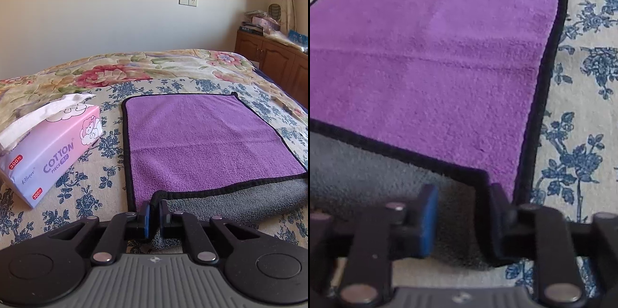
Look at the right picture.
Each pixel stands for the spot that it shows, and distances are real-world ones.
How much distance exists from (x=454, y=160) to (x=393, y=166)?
0.035 m

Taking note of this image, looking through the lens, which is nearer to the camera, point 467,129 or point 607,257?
point 607,257

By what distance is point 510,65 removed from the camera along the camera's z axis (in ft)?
0.777

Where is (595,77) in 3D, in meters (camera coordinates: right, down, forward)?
(0.093, -0.052, 0.228)

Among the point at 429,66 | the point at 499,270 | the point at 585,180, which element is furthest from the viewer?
the point at 429,66

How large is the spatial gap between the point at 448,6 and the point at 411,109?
13.1 cm

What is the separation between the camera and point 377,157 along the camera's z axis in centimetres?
19.5

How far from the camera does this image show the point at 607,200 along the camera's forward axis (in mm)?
173

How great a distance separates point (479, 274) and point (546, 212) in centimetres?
7.6

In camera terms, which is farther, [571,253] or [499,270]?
[499,270]

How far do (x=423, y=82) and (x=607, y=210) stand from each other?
14.8cm

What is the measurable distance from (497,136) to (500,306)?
15.2 cm

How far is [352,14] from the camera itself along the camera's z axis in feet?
1.047

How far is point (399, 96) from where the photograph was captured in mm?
234

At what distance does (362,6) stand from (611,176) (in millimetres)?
289

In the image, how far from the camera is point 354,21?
308mm

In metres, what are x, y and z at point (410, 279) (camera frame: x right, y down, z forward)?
(-0.026, 0.062, 0.160)

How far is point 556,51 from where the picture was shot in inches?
9.28

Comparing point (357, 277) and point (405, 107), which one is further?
point (405, 107)

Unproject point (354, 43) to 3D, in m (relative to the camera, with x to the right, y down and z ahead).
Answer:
(-0.096, -0.094, 0.281)

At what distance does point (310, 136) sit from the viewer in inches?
8.41

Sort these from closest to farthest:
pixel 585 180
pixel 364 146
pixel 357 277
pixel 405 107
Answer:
pixel 357 277, pixel 585 180, pixel 364 146, pixel 405 107

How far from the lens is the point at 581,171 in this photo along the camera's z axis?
7.34 inches
